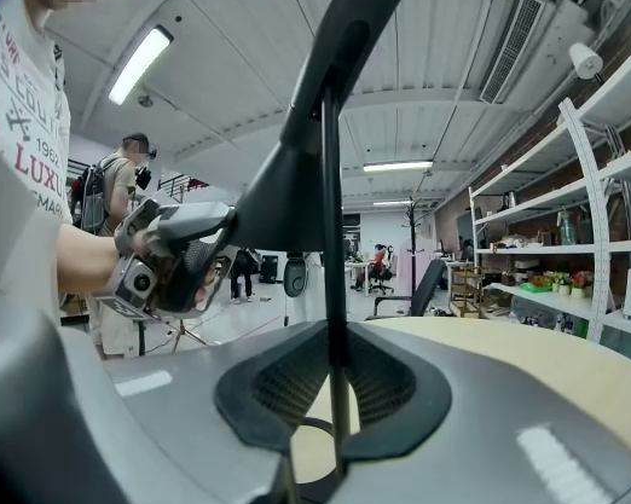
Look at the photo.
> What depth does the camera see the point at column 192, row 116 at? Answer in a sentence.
The camera is 194cm from the point at column 192, row 116.
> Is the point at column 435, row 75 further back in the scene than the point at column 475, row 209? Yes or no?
No.
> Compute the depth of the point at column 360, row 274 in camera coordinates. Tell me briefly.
Depth: 433cm.
